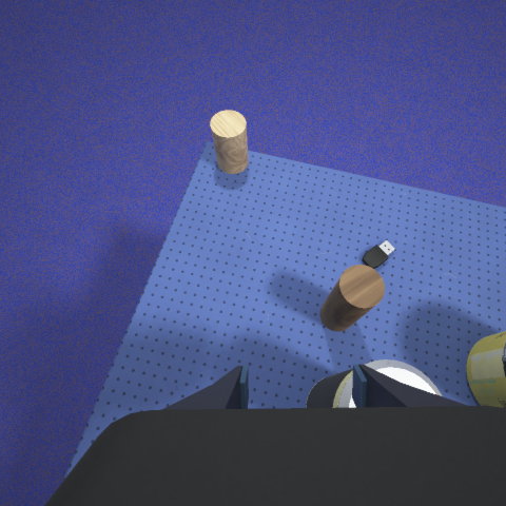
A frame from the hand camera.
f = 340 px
planar fingertip move to the cylinder at (x=230, y=141): 5 cm left and 14 cm up.
the cylinder at (x=352, y=297) side relative to gripper (left/right): Right.
L/R of the plug at (x=377, y=255) w.r.t. gripper: Right.
lateral correction for the surface at (x=426, y=214): 15 cm right.
the surface at (x=290, y=288) fingertip range: 17 cm.
the cylinder at (x=352, y=297) forward separation from the gripper tips along the gripper's pointing direction: 8 cm.
remaining fingertip advance to the surface at (x=426, y=214): 22 cm.
offset from gripper axis to the surface at (x=405, y=242): 12 cm right and 4 cm up.
